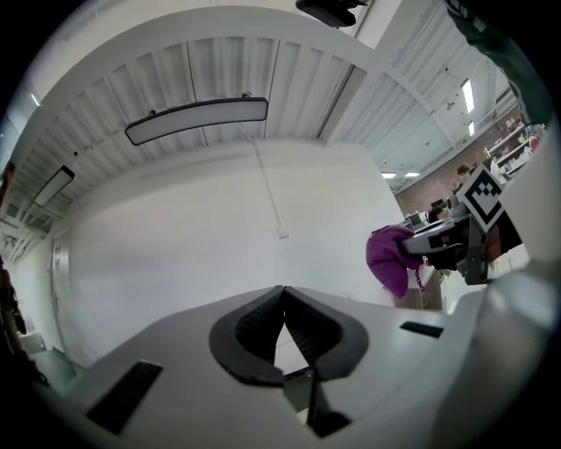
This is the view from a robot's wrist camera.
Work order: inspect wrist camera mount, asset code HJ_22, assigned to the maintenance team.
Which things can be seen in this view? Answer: Gripper fingers, a white wall, ceiling lights, a purple item, a patterned marker and a second robotic gripper.
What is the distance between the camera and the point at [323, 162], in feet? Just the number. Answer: 5.2
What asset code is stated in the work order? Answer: The asset code stated in the work order is HJ_22.
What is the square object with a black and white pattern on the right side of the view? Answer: It is a printed visual marker tag.
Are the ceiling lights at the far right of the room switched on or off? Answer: Switched on.
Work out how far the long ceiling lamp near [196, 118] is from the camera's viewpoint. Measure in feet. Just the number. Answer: 2.5
